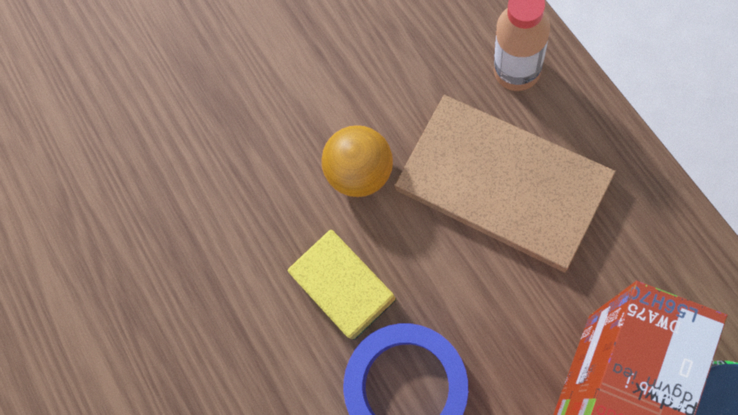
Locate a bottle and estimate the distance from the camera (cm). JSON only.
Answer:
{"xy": [520, 44], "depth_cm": 64.3}

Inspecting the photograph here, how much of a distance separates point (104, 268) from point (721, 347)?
0.578 metres

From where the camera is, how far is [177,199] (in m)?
0.751

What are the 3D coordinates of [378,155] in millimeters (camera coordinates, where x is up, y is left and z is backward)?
(47, -9, -673)

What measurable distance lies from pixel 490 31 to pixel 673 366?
0.405 meters

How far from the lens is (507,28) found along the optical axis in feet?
2.098

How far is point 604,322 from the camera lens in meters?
0.554

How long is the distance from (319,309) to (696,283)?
341 mm

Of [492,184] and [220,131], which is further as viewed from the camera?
[220,131]

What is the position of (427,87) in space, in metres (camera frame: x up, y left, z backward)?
(0.119, -0.059, -0.745)

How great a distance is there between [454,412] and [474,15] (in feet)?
1.278

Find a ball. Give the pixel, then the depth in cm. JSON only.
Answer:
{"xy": [357, 160], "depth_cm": 66.7}

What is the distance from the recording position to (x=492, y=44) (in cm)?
74.8

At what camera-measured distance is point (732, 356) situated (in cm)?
64.6

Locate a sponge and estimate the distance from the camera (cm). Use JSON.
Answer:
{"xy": [342, 285], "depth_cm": 67.7}

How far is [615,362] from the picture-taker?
0.466 metres

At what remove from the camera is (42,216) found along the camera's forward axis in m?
0.766

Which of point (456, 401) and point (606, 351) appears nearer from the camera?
point (606, 351)

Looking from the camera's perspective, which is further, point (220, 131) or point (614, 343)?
point (220, 131)

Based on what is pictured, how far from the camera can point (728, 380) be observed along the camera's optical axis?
515 mm

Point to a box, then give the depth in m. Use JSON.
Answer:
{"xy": [505, 182], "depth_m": 0.690}
